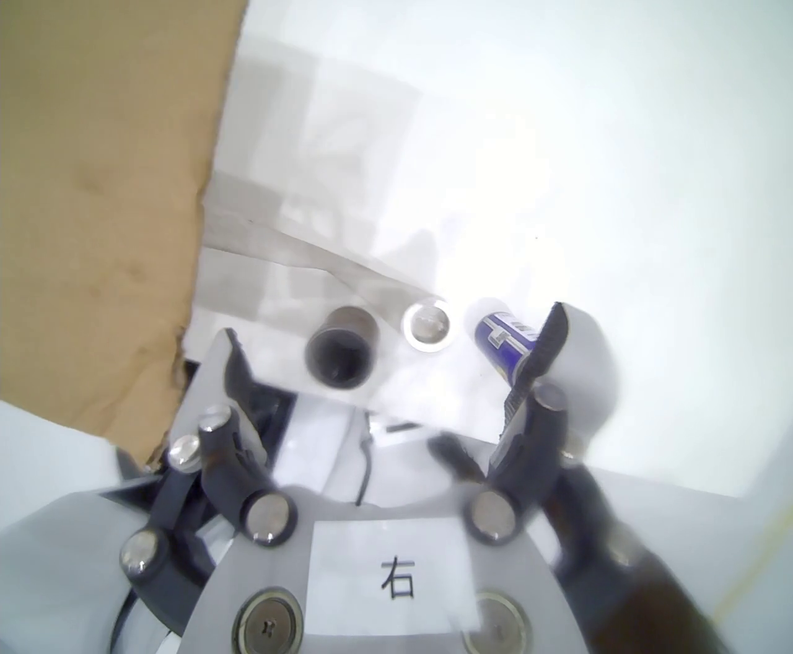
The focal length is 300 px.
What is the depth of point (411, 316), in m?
0.27
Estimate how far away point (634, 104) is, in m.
0.23
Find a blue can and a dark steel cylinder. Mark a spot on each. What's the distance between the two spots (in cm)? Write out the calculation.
Blue can: pixel (502, 337), depth ≈ 22.5 cm
Dark steel cylinder: pixel (339, 353), depth ≈ 22.1 cm
Gap in the image plane ≈ 12.3 cm
Depth gap = 22.5 - 22.1 = 0.4 cm
Total distance = sqrt(gap in the image plane^2 + depth gap^2) = sqrt(12.3^2 + 0.4^2) = 12.3 cm
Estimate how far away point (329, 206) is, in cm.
25.5
